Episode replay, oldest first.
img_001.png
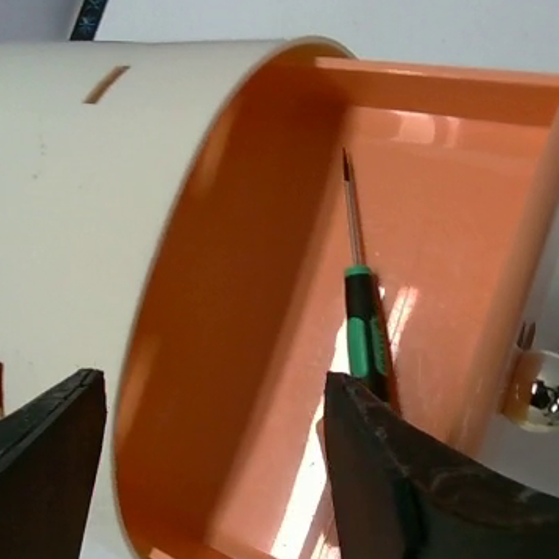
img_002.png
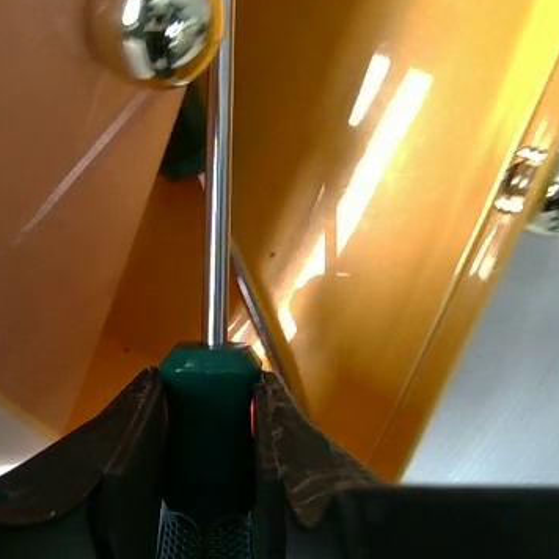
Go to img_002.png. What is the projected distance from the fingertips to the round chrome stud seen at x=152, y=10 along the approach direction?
about 1.6 cm
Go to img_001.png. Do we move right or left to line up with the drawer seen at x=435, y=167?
right
